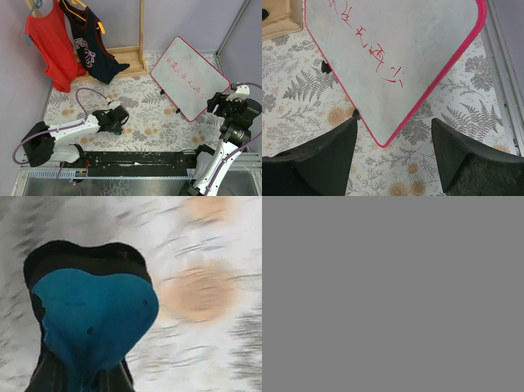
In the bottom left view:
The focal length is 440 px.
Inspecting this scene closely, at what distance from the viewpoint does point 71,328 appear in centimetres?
12.1

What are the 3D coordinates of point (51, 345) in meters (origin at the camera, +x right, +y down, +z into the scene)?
(-0.023, 0.015, 0.122)

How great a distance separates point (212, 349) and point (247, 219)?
0.198 ft

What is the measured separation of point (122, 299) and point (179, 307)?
0.074m

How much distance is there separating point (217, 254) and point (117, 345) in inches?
3.10

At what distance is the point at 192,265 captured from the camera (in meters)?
0.184

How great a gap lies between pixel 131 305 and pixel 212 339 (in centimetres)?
8.9

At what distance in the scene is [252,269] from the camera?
19.0 centimetres

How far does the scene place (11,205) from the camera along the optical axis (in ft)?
0.525

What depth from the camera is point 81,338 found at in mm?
122

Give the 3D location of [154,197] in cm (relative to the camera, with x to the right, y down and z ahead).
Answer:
(0.8, -3.7, 17.0)

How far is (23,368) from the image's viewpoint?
0.187 meters

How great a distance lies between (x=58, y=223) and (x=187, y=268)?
5.6cm

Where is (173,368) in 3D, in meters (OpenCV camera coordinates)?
(0.019, 0.034, 0.202)

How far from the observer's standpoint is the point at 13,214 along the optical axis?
162 mm

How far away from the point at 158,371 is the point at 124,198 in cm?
8.1

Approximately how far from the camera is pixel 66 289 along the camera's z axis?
0.119 meters

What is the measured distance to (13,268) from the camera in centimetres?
16.9
